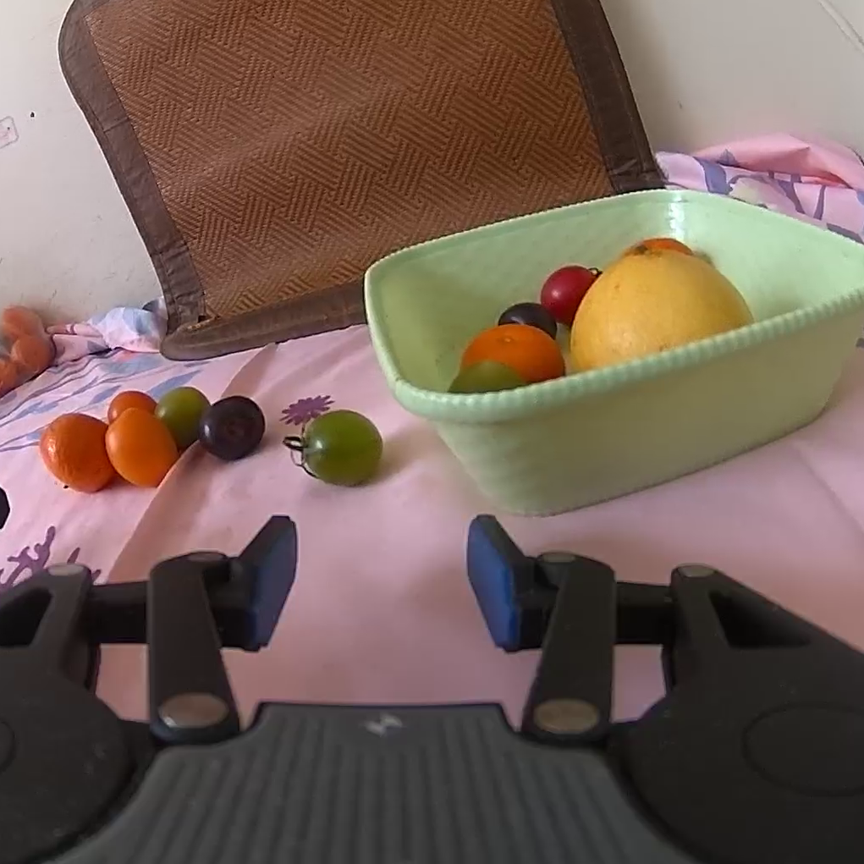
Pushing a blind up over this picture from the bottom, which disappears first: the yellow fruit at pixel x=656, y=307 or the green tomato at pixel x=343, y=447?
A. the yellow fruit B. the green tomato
B
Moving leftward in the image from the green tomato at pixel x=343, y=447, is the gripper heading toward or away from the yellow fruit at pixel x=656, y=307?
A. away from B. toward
A
